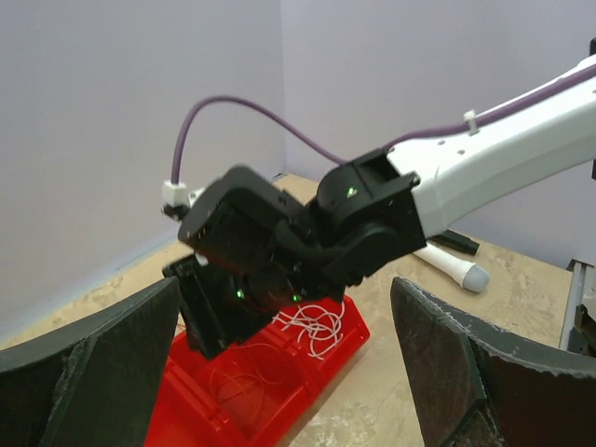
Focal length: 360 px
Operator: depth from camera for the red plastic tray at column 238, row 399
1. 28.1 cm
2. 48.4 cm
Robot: 2
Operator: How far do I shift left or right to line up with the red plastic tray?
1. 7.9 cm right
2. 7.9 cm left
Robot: 2
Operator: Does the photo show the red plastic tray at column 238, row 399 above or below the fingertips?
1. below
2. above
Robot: 1
